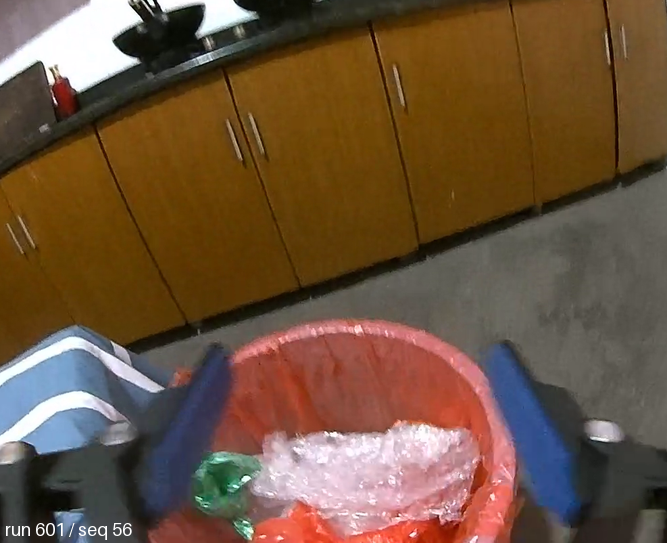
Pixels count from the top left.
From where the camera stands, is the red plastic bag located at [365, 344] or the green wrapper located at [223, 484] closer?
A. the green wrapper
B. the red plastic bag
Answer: A.
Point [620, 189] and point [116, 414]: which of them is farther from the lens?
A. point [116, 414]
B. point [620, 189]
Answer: B.
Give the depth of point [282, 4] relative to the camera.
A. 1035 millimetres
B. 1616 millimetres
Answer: A.
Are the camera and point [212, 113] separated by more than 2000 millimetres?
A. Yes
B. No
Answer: B.
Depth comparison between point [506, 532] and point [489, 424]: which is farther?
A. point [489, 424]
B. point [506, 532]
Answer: A.
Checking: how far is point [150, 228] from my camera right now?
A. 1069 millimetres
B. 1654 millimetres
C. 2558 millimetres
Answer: A.
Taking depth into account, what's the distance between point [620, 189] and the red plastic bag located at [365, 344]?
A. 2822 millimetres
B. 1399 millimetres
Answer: B.
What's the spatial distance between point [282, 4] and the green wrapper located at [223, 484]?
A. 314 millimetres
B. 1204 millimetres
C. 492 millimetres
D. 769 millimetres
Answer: B.
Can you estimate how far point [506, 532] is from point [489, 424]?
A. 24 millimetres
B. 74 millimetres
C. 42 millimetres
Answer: B.
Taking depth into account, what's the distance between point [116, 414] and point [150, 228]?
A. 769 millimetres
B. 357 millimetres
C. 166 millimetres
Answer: A.
